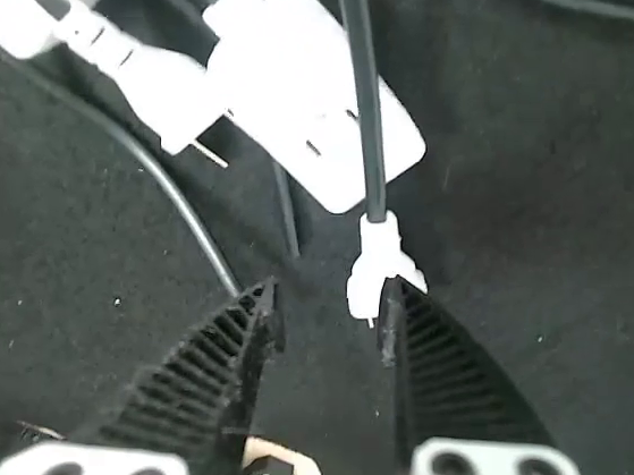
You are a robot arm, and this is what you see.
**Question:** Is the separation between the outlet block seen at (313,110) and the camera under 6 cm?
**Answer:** no

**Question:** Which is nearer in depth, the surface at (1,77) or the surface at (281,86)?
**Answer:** The nearer one is the surface at (281,86).

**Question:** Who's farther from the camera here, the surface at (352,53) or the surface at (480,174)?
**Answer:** The more distant is the surface at (480,174).

